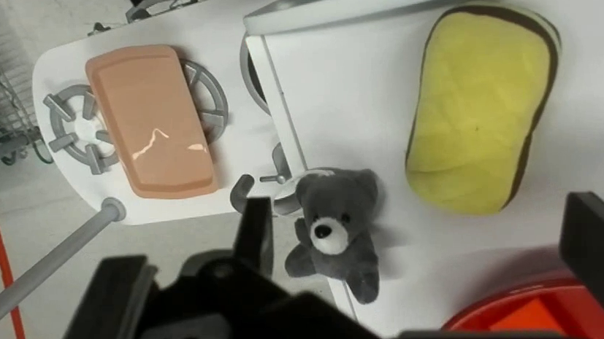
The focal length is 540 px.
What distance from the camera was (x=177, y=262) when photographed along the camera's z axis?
58.06 inches

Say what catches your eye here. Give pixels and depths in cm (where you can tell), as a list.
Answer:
- grey plush bear (335, 232): 25.4 cm
- bowl (514, 301)

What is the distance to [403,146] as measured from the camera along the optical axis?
26.8 centimetres

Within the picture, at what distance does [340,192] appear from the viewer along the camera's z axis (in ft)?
0.87

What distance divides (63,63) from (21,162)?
0.84m

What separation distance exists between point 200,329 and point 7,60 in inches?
56.86

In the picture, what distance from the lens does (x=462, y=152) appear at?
8.17 inches

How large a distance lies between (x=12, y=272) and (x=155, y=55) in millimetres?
1320

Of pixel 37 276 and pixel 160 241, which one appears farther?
pixel 160 241

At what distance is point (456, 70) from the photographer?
197 millimetres

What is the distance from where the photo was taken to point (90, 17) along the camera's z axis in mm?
1228

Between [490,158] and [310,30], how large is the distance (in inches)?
4.18

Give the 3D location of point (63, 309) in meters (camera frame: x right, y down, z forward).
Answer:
(-0.737, 0.434, 1.699)

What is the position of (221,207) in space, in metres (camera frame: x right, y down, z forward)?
(-0.118, 0.056, 0.794)

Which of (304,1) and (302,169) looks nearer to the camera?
(304,1)

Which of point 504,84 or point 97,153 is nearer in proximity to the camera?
point 504,84

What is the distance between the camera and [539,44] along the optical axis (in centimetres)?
18.9

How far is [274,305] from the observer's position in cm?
9.8
